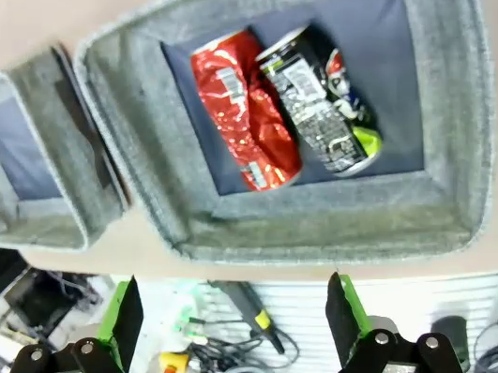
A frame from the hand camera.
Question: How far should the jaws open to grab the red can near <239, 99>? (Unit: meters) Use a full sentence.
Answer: Edge to edge, the red can near <239, 99> spans 0.049 m.

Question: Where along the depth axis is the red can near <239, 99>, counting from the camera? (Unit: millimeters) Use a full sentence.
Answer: In camera coordinates, the red can near <239, 99> has a depth of 246 mm.

